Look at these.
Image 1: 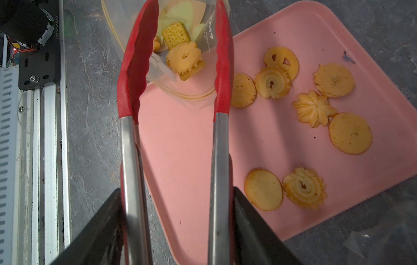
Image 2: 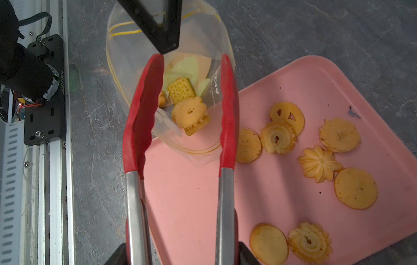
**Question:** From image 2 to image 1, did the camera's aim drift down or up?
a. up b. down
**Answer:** b

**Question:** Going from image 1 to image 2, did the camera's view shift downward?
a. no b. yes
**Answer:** a

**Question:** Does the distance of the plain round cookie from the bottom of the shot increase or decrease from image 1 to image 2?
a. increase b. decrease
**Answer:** b

